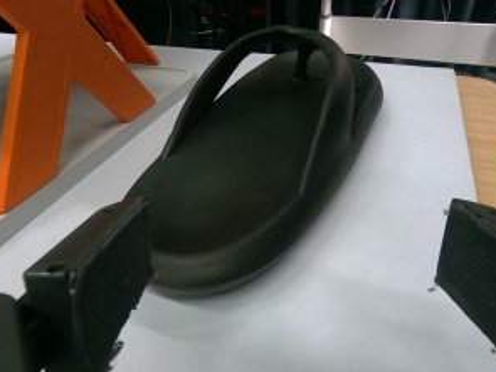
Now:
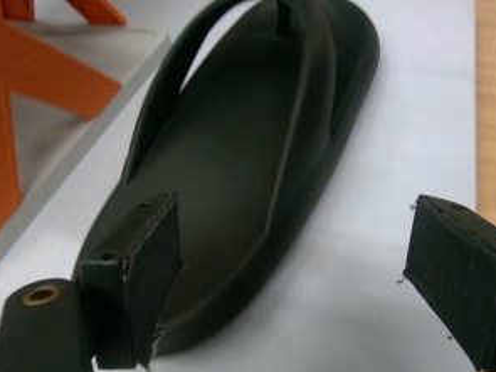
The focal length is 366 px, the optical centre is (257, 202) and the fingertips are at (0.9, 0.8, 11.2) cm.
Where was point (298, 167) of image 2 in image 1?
[326, 152]
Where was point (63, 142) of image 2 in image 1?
[99, 136]
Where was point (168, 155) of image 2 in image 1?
[205, 142]
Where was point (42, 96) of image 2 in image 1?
[96, 88]
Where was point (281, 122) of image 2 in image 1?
[304, 128]
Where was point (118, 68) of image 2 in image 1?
[152, 91]
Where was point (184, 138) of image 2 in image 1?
[217, 133]
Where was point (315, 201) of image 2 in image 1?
[335, 190]
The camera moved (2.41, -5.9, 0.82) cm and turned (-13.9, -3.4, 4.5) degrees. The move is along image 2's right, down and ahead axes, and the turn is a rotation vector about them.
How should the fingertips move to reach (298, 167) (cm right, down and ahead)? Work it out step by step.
Same point in image 1: (326, 152)
Lens distortion: small
With the camera's turn undone = (326, 152) rotated by (13.9, 3.4, -4.5) degrees = (346, 48)
Disparity in y = 48 - 167 = -119 px
Pixels from centre = 48 - 202 = -154 px
Depth = (focal length * move down - pixels from centre * move ahead) / disparity = (366 * (-5.9) - (-154) * 0.82) / (-119) = (-2159.4 - (-126.28)) / (-119) = -2033.12 / (-119) = 17.1 cm
Right of the camera = (x - centre x) * depth / focal length = (298 - 257) * 17.1 / 366 = 1.9 cm
Down from the camera = (y - centre y) * depth / focal length = (167 - 202) * 17.1 / 366 = -1.6 cm
From the fingertips = (right, down, depth) - fingertips = (1.9, -1.6, 17.1) - (0.9, 0.8, 11.2) = (1.0, -2.4, 5.9) cm
If I closed now, would that point be between the fingertips? no
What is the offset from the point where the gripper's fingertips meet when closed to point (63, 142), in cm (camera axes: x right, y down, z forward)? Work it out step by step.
Same point in image 1: (99, 136)
Lens distortion: small
With the camera's turn undone = (99, 136) rotated by (13.9, 3.4, -4.5) degrees = (105, 54)
Disparity in y = 54 - 142 = -88 px
Pixels from centre = 54 - 202 = -148 px
Depth = (focal length * move down - pixels from centre * move ahead) / disparity = (366 * (-5.9) - (-148) * 0.82) / (-88) = (-2159.4 - (-121.36)) / (-88) = -2038.04 / (-88) = 23.2 cm
Right of the camera = (x - centre x) * depth / focal length = (63 - 257) * 23.2 / 366 = -12.3 cm
Down from the camera = (y - centre y) * depth / focal length = (142 - 202) * 23.2 / 366 = -3.8 cm
From the fingertips = (right, down, depth) - fingertips = (-12.3, -3.8, 23.2) - (0.9, 0.8, 11.2) = (-13.2, -4.6, 12.0) cm
If I closed now, would that point be between the fingertips? no
